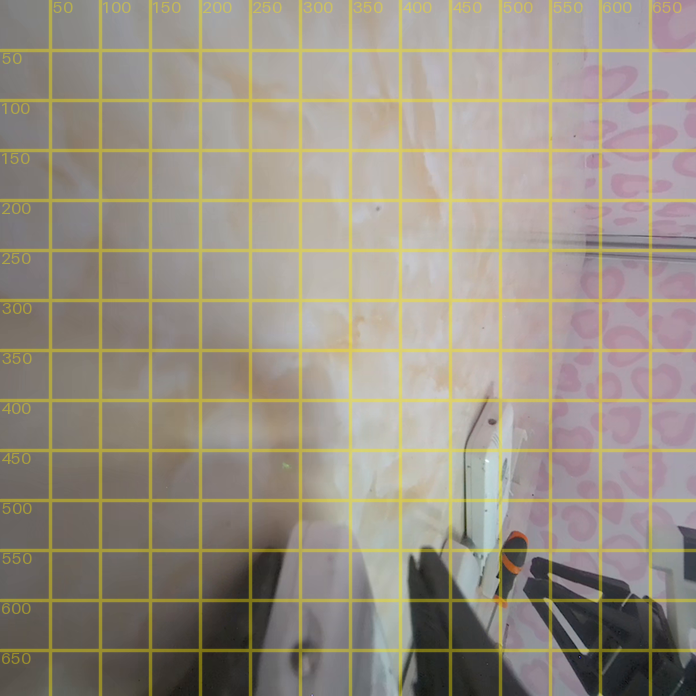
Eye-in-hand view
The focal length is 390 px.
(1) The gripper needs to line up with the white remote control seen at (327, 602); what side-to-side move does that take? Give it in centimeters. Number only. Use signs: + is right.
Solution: -0.3
